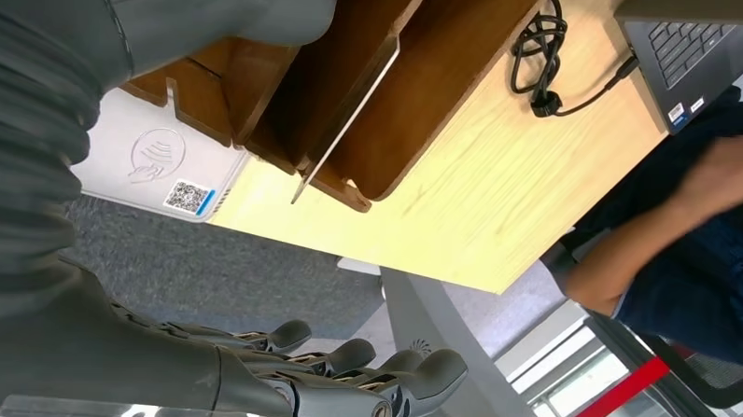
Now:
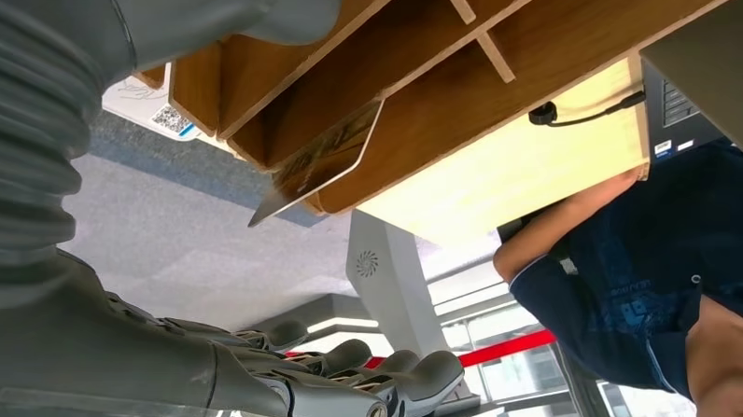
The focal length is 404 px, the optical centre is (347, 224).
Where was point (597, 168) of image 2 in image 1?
[620, 156]
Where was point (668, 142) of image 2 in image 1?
[679, 105]
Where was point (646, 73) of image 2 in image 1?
[629, 36]
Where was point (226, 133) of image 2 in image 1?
[242, 136]
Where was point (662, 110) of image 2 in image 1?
[659, 71]
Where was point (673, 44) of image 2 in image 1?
out of view
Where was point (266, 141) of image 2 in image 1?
[286, 144]
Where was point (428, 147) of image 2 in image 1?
[460, 78]
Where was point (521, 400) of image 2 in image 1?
out of view
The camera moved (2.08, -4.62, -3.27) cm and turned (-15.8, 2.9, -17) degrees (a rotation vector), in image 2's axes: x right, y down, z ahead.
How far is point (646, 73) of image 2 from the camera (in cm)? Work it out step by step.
Same point in image 1: (629, 36)
Lens distortion: small
With the camera's turn undone = (629, 36) rotated by (15.8, -2.9, 17) degrees = (703, -3)
Shift in y = -3 - 73 = -76 px
Pixels from centre = -3 - 224 = -227 px
Depth = (focal length * move down - pixels from centre * move ahead) / shift = (404 * (-4.62) - (-227) * (-3.27)) / (-76) = (-1866.48 - 742.29) / (-76) = -2608.77 / (-76) = 34.3 cm
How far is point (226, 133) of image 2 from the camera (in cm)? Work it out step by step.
Same point in image 1: (242, 136)
Lens distortion: small
With the camera's turn undone = (242, 136) rotated by (15.8, -2.9, 17) degrees = (259, -28)
Shift in y = -28 - 133 = -161 px
Pixels from centre = -28 - 224 = -252 px
Depth = (focal length * move down - pixels from centre * move ahead) / shift = (404 * (-4.62) - (-252) * (-3.27)) / (-161) = (-1866.48 - 824.04) / (-161) = -2690.52 / (-161) = 16.7 cm
